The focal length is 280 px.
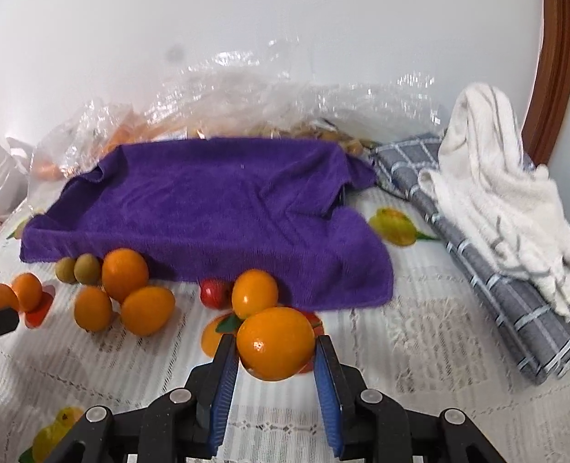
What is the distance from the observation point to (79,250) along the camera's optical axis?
213 millimetres

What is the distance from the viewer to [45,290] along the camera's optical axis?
0.203m

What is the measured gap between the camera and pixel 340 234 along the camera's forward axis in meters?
0.201

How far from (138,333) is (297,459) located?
0.131 metres

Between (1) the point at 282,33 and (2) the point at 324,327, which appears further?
(1) the point at 282,33

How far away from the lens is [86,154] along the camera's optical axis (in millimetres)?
360

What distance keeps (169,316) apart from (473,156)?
1.046ft

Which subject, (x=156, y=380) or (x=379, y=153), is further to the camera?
(x=379, y=153)

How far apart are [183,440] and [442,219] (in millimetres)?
264

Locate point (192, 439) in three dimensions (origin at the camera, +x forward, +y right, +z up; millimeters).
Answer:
(55, -24, -53)

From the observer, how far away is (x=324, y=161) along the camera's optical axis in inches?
12.87

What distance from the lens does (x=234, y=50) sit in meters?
0.372

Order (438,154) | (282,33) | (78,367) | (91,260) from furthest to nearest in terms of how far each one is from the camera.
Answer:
(282,33) → (438,154) → (91,260) → (78,367)

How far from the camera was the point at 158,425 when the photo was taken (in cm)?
5.4

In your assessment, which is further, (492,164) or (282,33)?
(282,33)

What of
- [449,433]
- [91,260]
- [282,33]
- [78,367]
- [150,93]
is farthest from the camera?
[150,93]

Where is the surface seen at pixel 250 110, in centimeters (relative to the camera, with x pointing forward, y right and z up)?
(37.1, -4.6, 17.2)

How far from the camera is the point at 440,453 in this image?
1.85 inches

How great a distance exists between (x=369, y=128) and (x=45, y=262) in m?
0.441

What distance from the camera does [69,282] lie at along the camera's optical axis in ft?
0.675

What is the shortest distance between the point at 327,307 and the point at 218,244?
0.290 feet

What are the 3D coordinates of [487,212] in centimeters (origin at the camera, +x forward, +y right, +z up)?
(21.0, 18.4, 2.5)

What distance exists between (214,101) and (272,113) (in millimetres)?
98
